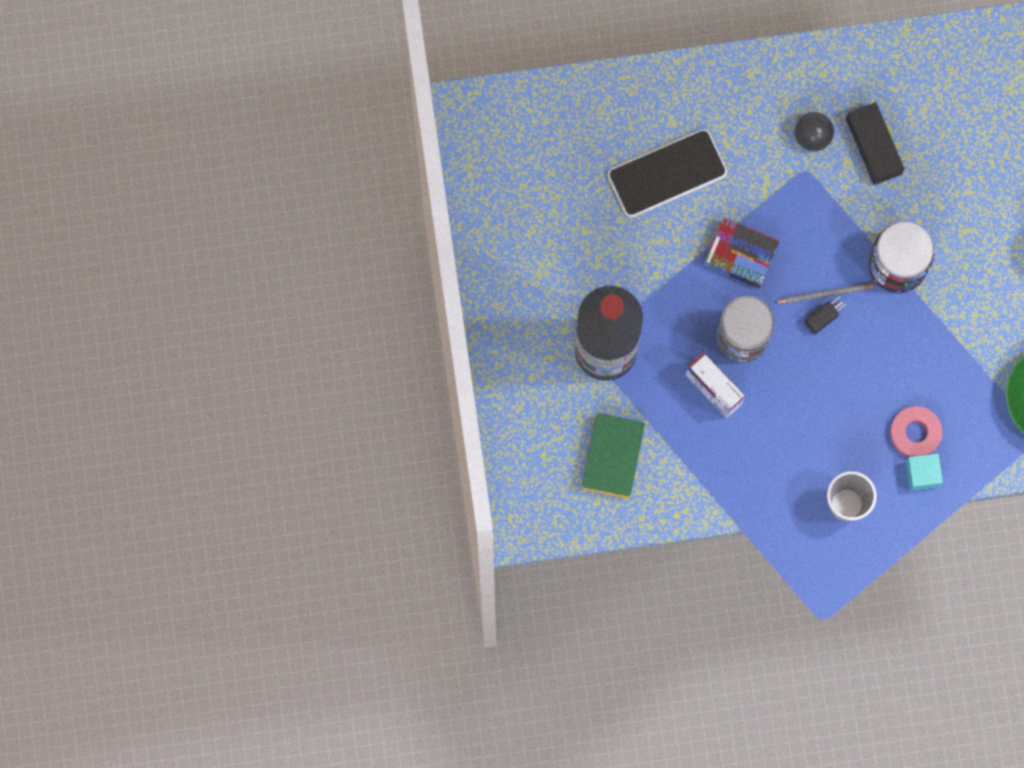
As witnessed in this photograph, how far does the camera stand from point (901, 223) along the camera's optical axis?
515.9 cm

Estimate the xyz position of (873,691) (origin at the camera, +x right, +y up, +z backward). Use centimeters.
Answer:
(58.7, -50.0, -606.0)

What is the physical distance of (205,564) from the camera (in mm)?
6097

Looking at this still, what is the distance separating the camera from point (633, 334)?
16.381ft

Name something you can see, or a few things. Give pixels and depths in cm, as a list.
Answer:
- charger [823,316]: 521.3 cm

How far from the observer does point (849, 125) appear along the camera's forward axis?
528.2cm

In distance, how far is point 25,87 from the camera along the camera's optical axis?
20.477 ft

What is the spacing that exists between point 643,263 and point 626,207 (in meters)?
0.08

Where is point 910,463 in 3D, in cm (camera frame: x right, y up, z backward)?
(55.2, -11.0, -516.4)

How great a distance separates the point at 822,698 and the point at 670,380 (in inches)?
40.09

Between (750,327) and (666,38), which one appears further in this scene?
(666,38)

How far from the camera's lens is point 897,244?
5.15 metres

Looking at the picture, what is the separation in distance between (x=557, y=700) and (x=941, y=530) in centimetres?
68.8

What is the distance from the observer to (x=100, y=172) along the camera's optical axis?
20.391ft

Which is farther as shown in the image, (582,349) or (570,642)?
(570,642)

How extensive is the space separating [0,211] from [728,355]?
5.055 feet

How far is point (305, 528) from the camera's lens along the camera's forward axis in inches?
240.46

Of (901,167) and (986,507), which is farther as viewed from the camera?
(986,507)
